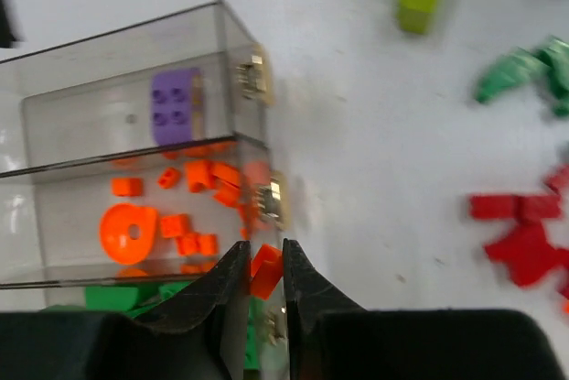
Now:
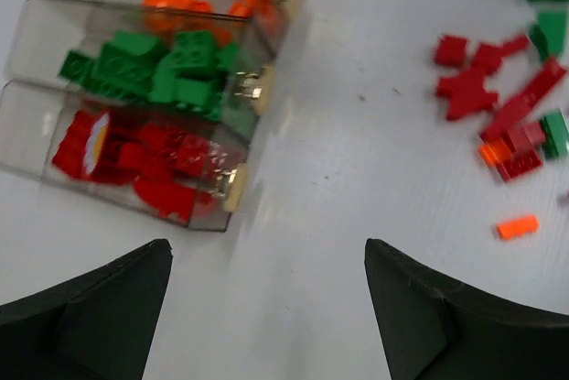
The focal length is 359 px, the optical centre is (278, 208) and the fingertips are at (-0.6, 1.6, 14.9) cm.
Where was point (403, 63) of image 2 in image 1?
[435, 226]
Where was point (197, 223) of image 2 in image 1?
out of view
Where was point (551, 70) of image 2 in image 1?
out of view
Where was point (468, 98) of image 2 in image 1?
[533, 259]
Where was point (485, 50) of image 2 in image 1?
[538, 203]
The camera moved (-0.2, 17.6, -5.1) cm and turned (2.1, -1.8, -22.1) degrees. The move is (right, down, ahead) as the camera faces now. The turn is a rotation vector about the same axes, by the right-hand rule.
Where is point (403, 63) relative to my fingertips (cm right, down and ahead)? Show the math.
Match in image 1: (435, 226)
Lens distortion: small
Without the rotation = (435, 226) rotated by (-2.1, 1.8, 22.1) degrees = (428, 300)
Disparity in y = 300 - 63 = 237 px
Pixels from centre = 300 - 208 = 92 px
Depth = (focal length · move down - pixels from centre · move ahead) / disparity = (359 · 17.6 - 92 · (-5.1)) / 237 = (6318.4 - (-469.2)) / 237 = 6787.6 / 237 = 28.6 cm
Right of the camera = (x - centre x) · depth / focal length = (403 - 278) · 28.6 / 359 = 10.0 cm
Down from the camera = (y - centre y) · depth / focal length = (63 - 208) · 28.6 / 359 = -11.6 cm
From the fingertips = (right, down, depth) - fingertips = (10.0, -11.6, 28.6) - (-0.6, 1.6, 14.9) = (10.6, -13.2, 13.7) cm
If I closed now, would that point be between the fingertips? no
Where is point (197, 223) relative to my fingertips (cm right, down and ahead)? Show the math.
Match in image 1: out of view, so can't triangulate
Depth ≈ 26.3 cm
Right of the camera = (x - centre x) · depth / focal length = (197 - 278) · 26.3 / 359 = -5.9 cm
Down from the camera = (y - centre y) · depth / focal length = (223 - 208) · 26.3 / 359 = 1.1 cm
From the fingertips = (right, down, depth) - fingertips = (-5.9, 1.1, 26.3) - (-0.6, 1.6, 14.9) = (-5.3, -0.5, 11.4) cm
If I closed now, would that point be between the fingertips? no
